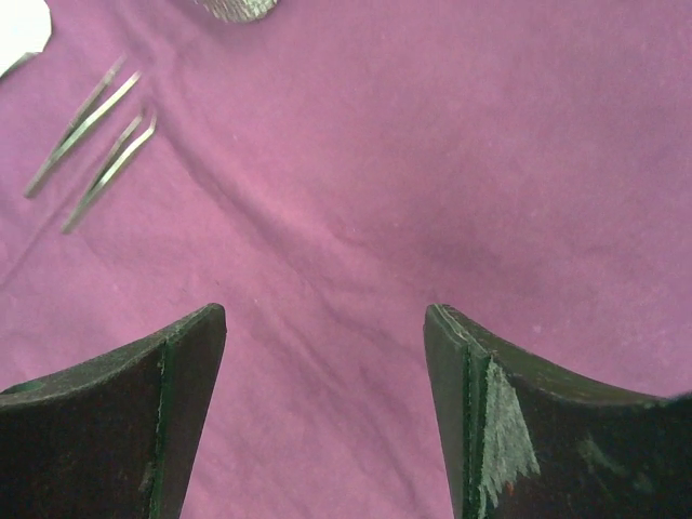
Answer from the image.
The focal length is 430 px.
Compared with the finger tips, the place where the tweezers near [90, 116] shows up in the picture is higher.
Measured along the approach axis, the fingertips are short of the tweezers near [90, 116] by 0.194 meters.
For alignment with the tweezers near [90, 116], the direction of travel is left.
